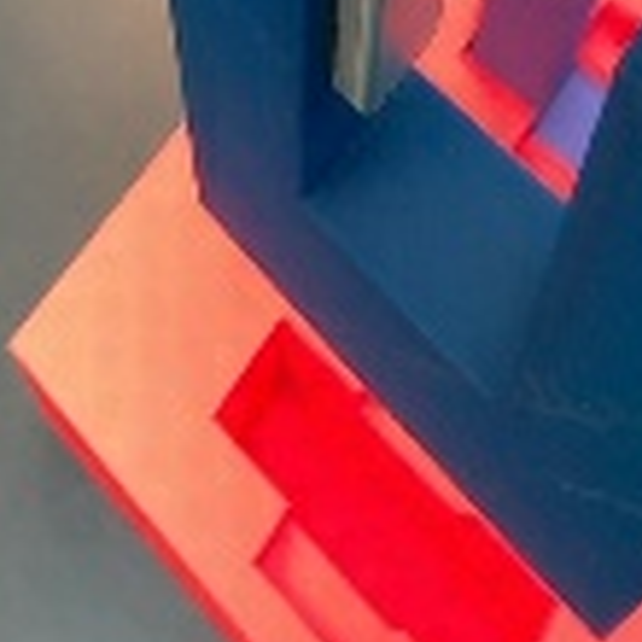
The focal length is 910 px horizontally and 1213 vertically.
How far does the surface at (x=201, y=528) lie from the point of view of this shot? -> 0.277 m.
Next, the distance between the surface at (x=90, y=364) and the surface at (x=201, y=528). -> 0.053 m.
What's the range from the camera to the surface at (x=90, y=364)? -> 0.291 m.
